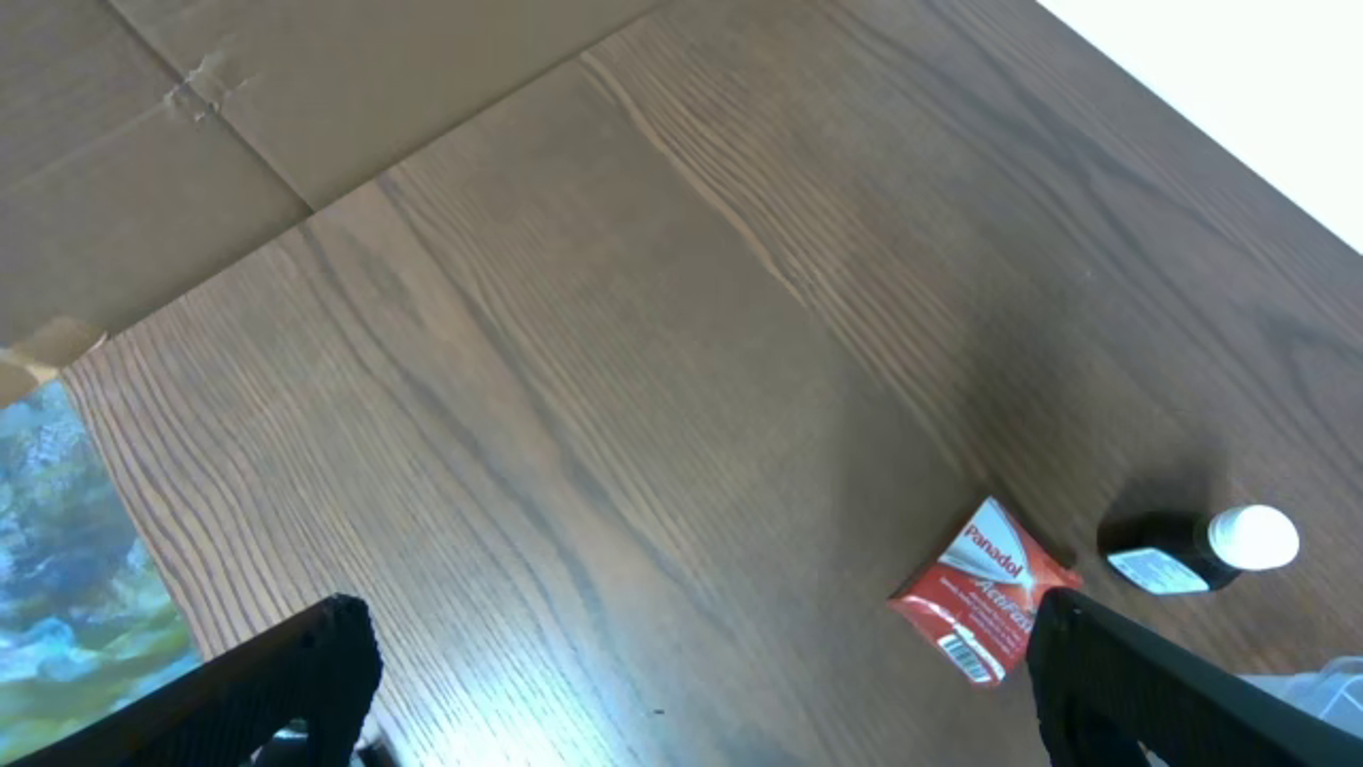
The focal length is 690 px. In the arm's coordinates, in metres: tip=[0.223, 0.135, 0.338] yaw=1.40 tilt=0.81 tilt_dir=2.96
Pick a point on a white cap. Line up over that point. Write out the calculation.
White cap: at (1251, 531)
Spot straight below the gripper: (675, 637)
Offset right in the image ≈ 0.280 m
Offset up in the image ≈ 0.049 m
Image right, in the arm's axes = (cos(yaw), sin(yaw)) = (cos(1.40), sin(1.40)) = (0.170, 0.985)
Image up, in the arm's axes = (-sin(yaw), cos(yaw)) = (-0.985, 0.170)
Move = offset right × image right + offset up × image up = 0.280 × (0.170, 0.985) + 0.049 × (-0.985, 0.170) = (-0.001, 0.284) m
Goal = tip + move = (0.223, 0.135) + (-0.001, 0.284) = (0.222, 0.419) m
Distance to move = √((-0.001)² + 0.284²) = 0.284 m
Lined up to begin with (within 0.02 m)? 0.284 ≥ 0.02, so no
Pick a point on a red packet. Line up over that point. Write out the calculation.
Red packet: at (972, 599)
Spot straight below the gripper: (675, 637)
Offset right in the image ≈ 0.170 m
Offset up in the image ≈ 0.021 m
Image right, in the arm's axes = (cos(yaw), sin(yaw)) = (cos(1.40), sin(1.40)) = (0.170, 0.985)
Image up, in the arm's axes = (-sin(yaw), cos(yaw)) = (-0.985, 0.170)
Move = offset right × image right + offset up × image up = 0.170 × (0.170, 0.985) + 0.021 × (-0.985, 0.170) = (0.008, 0.171) m
Goal = tip + move = (0.223, 0.135) + (0.008, 0.171) = (0.231, 0.306) m
Distance to move = √(0.008² + 0.171²) = 0.171 m
Lined up to begin with (within 0.02 m)? 0.171 ≥ 0.02, so no
